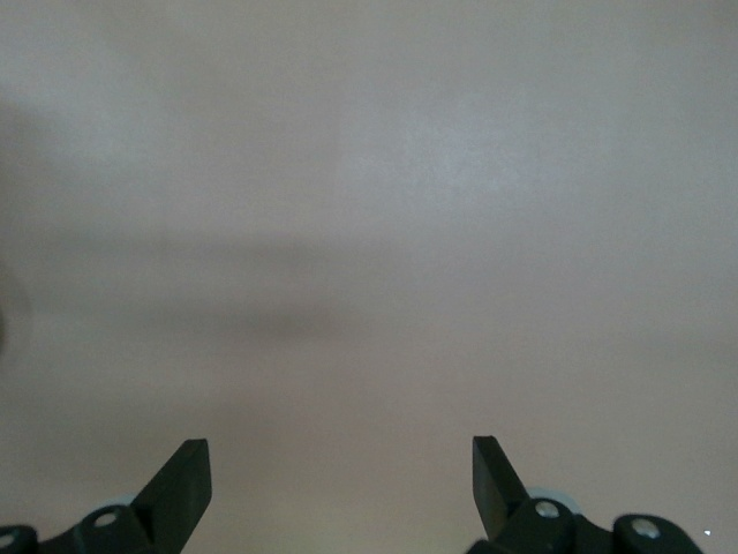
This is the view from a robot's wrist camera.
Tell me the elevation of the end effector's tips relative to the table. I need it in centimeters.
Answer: 40.9
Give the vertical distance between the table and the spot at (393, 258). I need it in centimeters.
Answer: 0.0
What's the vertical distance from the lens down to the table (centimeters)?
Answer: 56.0
